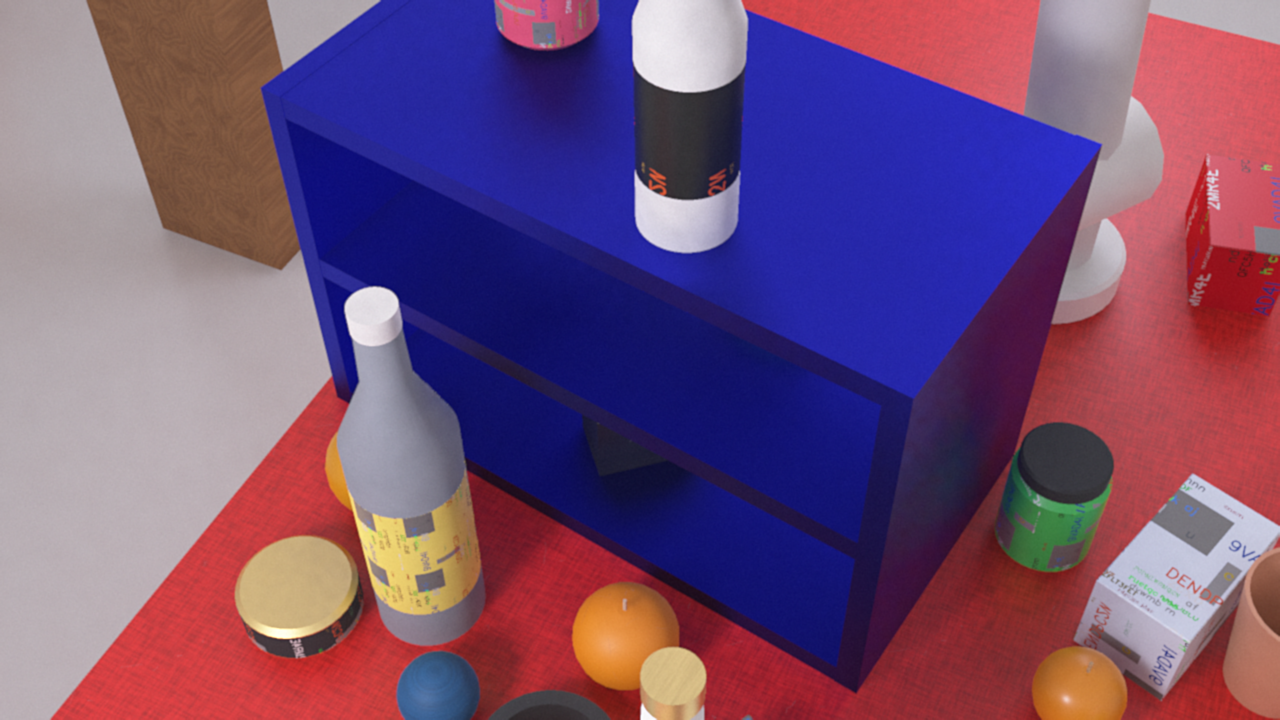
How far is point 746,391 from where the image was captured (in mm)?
976

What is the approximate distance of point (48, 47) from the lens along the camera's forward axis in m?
2.610

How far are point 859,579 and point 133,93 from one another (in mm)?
1524

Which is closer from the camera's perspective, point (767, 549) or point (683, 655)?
point (683, 655)

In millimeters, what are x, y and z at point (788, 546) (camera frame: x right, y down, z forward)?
(107, 134, 1068)

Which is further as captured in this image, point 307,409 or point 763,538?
point 307,409

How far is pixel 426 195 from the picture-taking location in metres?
1.109

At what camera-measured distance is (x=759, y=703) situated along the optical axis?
1003mm

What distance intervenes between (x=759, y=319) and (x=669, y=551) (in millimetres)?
298

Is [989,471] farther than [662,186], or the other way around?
[989,471]

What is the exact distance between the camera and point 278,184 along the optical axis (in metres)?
2.142

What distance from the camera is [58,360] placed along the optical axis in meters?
2.110

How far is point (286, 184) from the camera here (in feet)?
3.352

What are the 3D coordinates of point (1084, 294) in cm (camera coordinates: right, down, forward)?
(36.3, -5.4, 121.3)

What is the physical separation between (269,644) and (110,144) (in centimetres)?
163.5

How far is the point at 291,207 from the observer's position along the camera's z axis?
3.406 feet

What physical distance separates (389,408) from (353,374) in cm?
29.8
